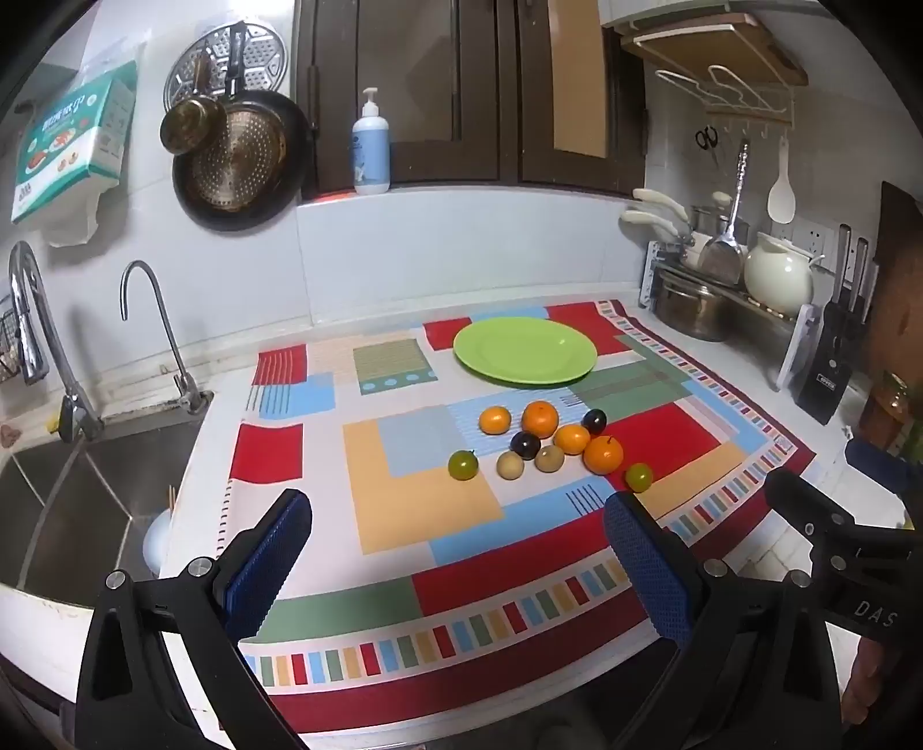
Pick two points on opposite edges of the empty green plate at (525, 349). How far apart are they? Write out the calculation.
Physical size ≈ 22.3 cm
Opposite edges: (453, 340), (596, 361)
Size in the image = sqrt((596 - 453)^2 + (361 - 340)^2) = 145 px
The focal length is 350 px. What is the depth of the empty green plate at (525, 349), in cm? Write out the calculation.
Depth = focal length * physical size / size in the image = 350 * 22.3 / 145 = 53.8 cm
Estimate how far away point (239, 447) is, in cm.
35.1
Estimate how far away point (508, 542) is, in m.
0.28
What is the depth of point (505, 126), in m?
0.54
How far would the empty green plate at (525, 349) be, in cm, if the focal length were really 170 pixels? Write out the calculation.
Depth = focal length * physical size / size in the image = 170 * 22.3 / 145 = 26.1 cm
